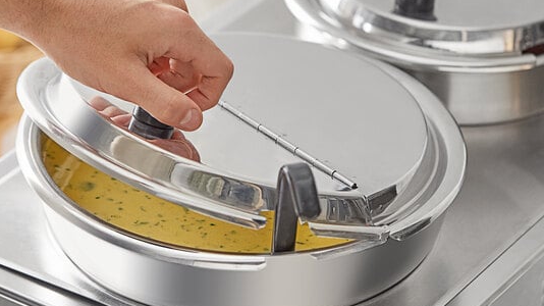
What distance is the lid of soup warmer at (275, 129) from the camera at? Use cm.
Around 99.5cm.
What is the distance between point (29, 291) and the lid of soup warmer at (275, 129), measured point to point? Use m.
Just about 0.160m.
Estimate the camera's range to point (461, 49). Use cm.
I'd estimate 110.9cm.
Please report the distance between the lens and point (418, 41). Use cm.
It's about 112.0cm away.
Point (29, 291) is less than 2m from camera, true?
Yes
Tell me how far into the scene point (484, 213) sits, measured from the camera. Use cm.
It's roughly 103.8cm from the lens.
